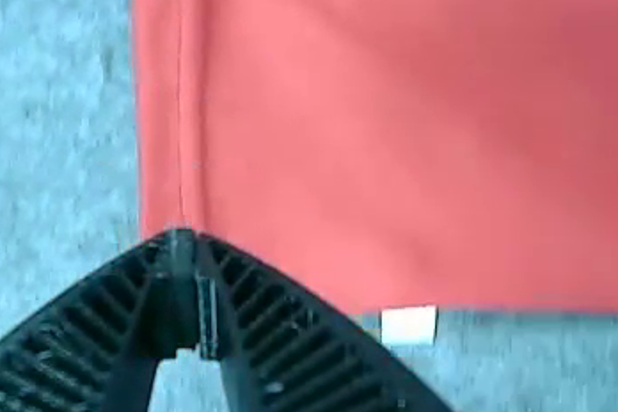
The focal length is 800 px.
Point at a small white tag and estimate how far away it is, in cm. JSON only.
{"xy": [404, 325], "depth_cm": 22.4}
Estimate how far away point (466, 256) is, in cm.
22.2
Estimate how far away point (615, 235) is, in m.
0.22
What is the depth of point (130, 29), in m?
0.22
